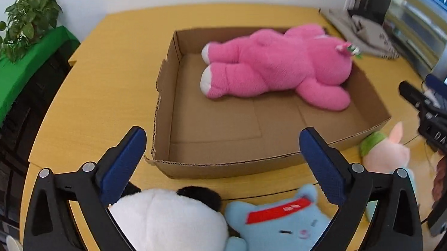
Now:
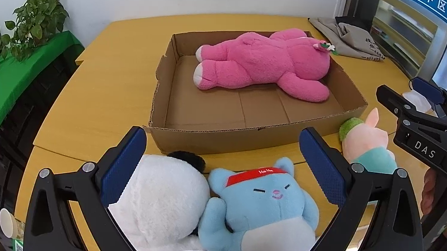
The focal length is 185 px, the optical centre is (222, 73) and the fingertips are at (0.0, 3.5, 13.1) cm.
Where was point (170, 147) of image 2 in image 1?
[178, 175]
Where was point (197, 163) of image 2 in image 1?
[212, 201]
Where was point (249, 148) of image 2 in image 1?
[267, 170]
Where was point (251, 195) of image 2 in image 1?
[275, 237]
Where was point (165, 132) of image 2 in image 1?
[172, 166]
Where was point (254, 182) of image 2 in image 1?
[279, 222]
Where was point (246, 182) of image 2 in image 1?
[270, 222]
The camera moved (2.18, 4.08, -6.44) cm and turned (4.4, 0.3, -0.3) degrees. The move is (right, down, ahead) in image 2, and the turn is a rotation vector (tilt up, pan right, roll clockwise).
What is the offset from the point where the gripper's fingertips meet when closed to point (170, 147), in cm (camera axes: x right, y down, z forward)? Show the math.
In image 1: (178, 175)
Lens distortion: too large to triangulate
Depth by eye ≈ 28.7 cm
Right of the camera ≈ -8.8 cm
Down from the camera ≈ 12.5 cm
Offset = (right, down, depth) - fingertips = (-8.8, 12.5, 28.7) - (0.0, 3.5, 13.1) = (-8.8, 9.0, 15.6) cm
Between the fingers? no
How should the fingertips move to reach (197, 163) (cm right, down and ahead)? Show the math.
In image 1: (212, 201)
Lens distortion: too large to triangulate
Depth by eye ≈ 23.5 cm
Right of the camera ≈ -3.5 cm
Down from the camera ≈ 12.6 cm
Offset = (right, down, depth) - fingertips = (-3.5, 12.6, 23.5) - (0.0, 3.5, 13.1) = (-3.5, 9.1, 10.4) cm
Between the fingers? no
